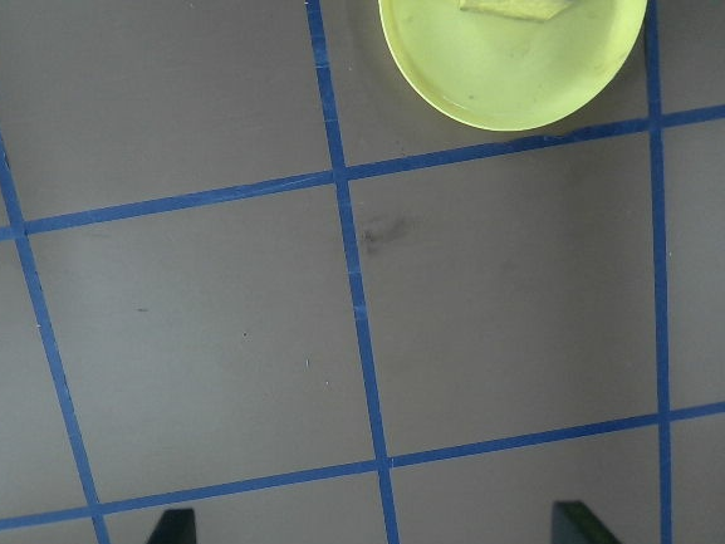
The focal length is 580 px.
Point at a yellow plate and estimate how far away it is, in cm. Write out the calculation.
Location: (496, 72)
Endpoints: (398, 65), (621, 65)
Size in pixels = 621 − 398 = 223 px
Physical size ≈ 15.6 cm
Distance from the camera = focal length × physical size ÷ size in pixels = 580 × 15.6 ÷ 223 = 40.6 cm
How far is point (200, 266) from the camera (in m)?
0.444
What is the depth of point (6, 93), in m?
0.411
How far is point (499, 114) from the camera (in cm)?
41.8
